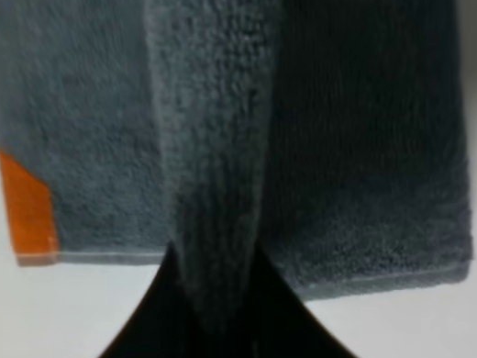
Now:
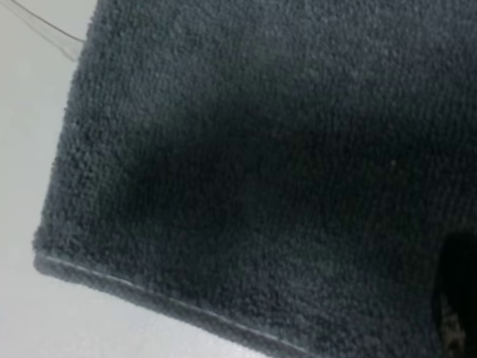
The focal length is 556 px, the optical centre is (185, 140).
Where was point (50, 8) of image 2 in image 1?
out of view
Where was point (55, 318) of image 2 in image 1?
out of view
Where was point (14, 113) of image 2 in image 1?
out of view
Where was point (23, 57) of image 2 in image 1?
out of view
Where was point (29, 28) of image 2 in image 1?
out of view
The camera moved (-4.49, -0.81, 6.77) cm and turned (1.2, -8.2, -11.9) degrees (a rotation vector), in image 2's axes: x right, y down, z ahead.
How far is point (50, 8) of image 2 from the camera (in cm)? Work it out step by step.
Match in image 1: out of view, so can't triangulate
Depth by eye: about 19.5 cm
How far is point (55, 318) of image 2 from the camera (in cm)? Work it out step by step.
Match in image 1: out of view, so can't triangulate
Depth by eye: about 19.4 cm
